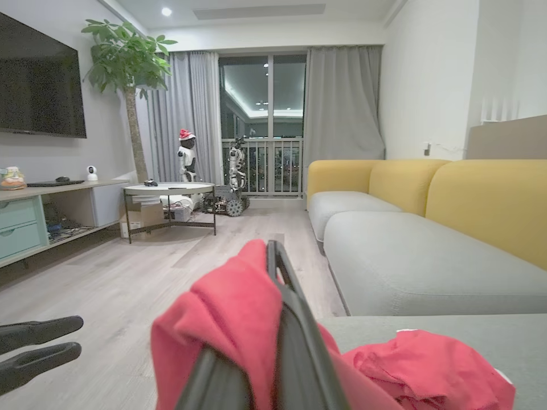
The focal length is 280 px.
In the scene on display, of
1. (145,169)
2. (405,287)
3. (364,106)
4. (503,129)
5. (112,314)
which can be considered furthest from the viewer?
(364,106)

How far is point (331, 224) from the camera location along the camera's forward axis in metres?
1.69

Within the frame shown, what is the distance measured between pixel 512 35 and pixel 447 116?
0.59 m

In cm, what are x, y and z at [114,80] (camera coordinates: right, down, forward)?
(-150.3, -118.1, 263.9)

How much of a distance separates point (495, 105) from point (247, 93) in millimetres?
3026

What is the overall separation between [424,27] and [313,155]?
174.4 cm

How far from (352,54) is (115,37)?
2.64 metres

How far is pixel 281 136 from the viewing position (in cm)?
408.0

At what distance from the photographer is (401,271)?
853 mm

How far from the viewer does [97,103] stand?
262.9 centimetres

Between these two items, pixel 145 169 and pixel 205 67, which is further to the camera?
pixel 205 67

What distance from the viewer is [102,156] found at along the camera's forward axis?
270.4 centimetres

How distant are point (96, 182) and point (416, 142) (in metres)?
2.69

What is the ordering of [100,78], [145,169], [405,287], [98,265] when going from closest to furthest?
[405,287], [98,265], [100,78], [145,169]

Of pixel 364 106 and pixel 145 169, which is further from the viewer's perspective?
pixel 364 106

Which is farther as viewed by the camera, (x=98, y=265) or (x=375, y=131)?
(x=375, y=131)

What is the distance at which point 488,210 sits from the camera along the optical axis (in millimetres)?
1216

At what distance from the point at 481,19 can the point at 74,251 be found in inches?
127.97

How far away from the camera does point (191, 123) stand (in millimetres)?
3775

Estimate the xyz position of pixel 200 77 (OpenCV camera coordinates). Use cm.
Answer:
(-96.3, -169.9, 376.3)

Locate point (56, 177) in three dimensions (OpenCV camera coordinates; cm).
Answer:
(-170.4, -21.2, 216.2)

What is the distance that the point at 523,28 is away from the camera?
69.34 inches

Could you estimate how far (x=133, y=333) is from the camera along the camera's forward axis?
111.8 centimetres
